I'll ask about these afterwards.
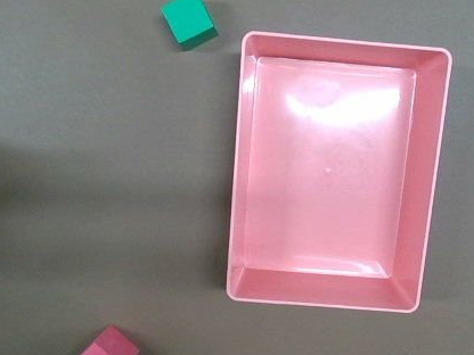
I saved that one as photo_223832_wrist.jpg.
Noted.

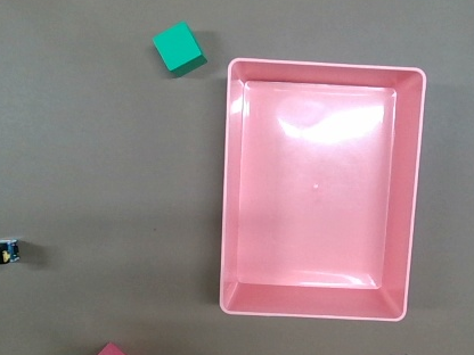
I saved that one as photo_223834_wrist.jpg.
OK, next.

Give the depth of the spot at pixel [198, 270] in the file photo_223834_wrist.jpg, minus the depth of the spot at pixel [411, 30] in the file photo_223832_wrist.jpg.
8.7 centimetres
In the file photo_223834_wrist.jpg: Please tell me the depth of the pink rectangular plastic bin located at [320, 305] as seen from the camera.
58.2 centimetres
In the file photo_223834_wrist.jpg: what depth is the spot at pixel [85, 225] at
68.2 centimetres
